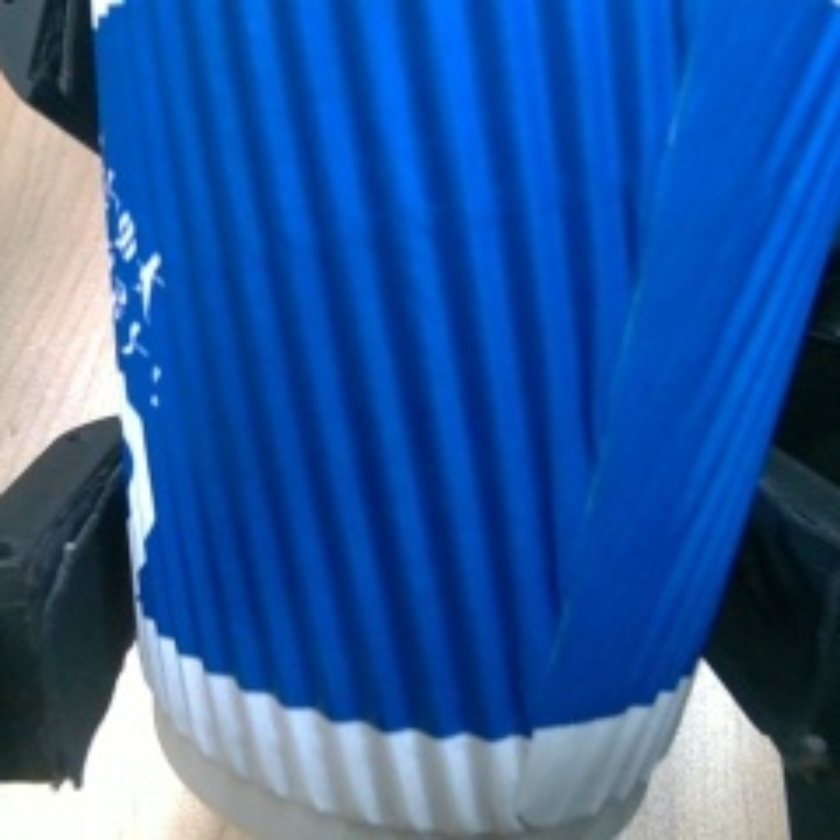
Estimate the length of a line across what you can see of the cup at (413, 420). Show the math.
Real span ≈ 5.2 cm
Edges: (124, 420), (775, 420)
Span in the image = 775 - 124 = 651 px
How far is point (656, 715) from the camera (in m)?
0.07
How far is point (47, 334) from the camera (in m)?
0.20
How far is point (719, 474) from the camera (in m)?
0.06
